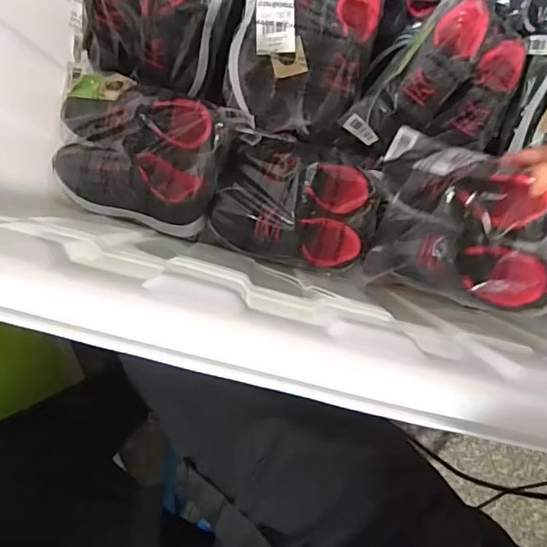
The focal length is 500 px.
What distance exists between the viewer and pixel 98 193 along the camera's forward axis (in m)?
0.68

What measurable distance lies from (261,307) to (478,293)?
0.25 meters

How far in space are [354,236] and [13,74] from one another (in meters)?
0.45

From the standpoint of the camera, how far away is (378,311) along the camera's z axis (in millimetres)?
482

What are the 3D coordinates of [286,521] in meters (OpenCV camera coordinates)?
(0.010, 0.199, 0.396)

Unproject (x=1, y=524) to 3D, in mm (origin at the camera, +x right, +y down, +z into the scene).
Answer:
(-304, 281, 551)

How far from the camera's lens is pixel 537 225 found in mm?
505

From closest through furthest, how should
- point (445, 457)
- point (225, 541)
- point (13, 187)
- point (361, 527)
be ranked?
point (361, 527) < point (225, 541) < point (13, 187) < point (445, 457)

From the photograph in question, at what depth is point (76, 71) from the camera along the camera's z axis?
2.258 ft

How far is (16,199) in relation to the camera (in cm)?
58.3

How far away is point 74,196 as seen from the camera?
70.0 cm

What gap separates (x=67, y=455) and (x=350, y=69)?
0.62 m

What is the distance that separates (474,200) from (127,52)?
0.49 m

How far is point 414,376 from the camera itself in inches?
14.63

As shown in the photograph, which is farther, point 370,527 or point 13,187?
point 13,187

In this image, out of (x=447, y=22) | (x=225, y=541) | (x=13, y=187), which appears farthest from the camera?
(x=447, y=22)

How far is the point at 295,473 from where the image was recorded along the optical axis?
397 mm

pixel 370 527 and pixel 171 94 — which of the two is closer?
pixel 370 527

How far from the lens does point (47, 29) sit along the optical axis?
0.62m

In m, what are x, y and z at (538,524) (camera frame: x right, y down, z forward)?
(0.567, 0.536, 1.053)

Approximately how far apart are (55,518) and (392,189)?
0.58m

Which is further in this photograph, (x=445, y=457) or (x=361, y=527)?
(x=445, y=457)

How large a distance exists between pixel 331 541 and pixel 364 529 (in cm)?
2.7
